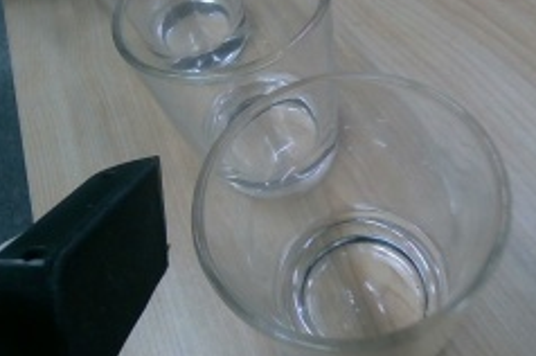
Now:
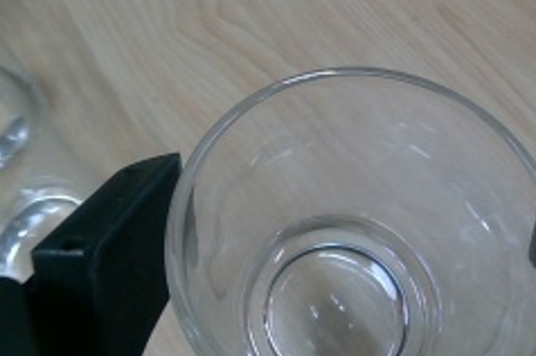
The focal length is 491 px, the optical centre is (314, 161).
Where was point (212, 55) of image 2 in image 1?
out of view
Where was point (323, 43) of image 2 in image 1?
out of view
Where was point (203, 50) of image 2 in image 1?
out of view
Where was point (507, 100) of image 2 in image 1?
out of view
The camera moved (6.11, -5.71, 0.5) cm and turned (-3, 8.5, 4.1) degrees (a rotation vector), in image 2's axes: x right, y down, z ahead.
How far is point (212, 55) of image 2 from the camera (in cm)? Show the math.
Same point in image 1: out of view, so can't triangulate
Depth ~ 27.3 cm
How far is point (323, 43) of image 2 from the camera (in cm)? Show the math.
Same point in image 1: out of view, so can't triangulate
Depth ~ 27.2 cm
